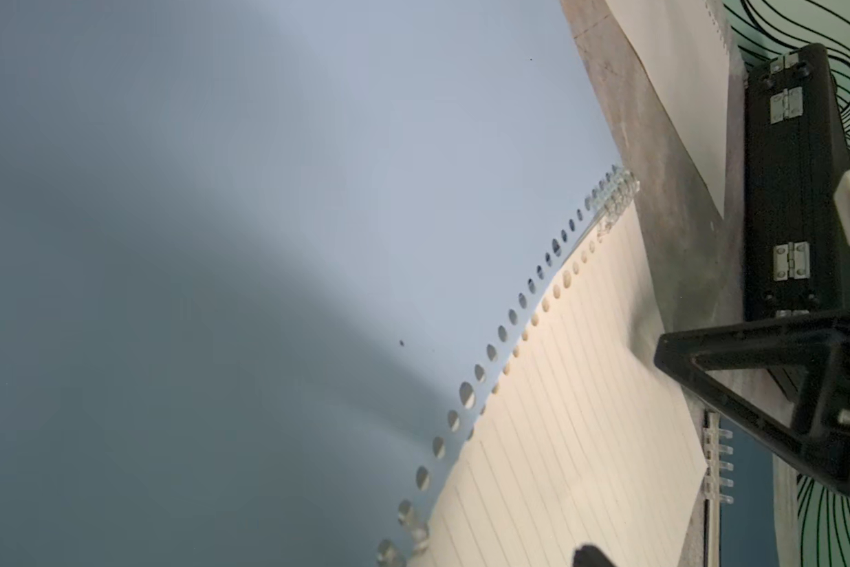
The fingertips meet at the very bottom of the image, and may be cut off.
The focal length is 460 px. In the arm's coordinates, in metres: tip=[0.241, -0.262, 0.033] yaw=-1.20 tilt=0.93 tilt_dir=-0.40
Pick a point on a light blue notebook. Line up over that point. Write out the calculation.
Light blue notebook: at (186, 153)
Spot straight below the gripper: (338, 531)
Error right in the image ~ -0.041 m
Error up in the image ~ 0.076 m
Image right, in the arm's axes = (cos(yaw), sin(yaw)) = (cos(-1.20), sin(-1.20)) = (0.362, -0.932)
Image up, in the arm's axes = (-sin(yaw), cos(yaw)) = (0.932, 0.362)
Move = error right * image right + error up * image up = -0.041 * (0.362, -0.932) + 0.076 * (0.932, 0.362) = (0.056, 0.066) m
Goal = tip + move = (0.241, -0.262) + (0.056, 0.066) = (0.297, -0.196) m
Distance to move = sqrt(0.056**2 + 0.066**2) = 0.087 m
Already lined up (within 0.02 m)? 0.087 >= 0.02, so no
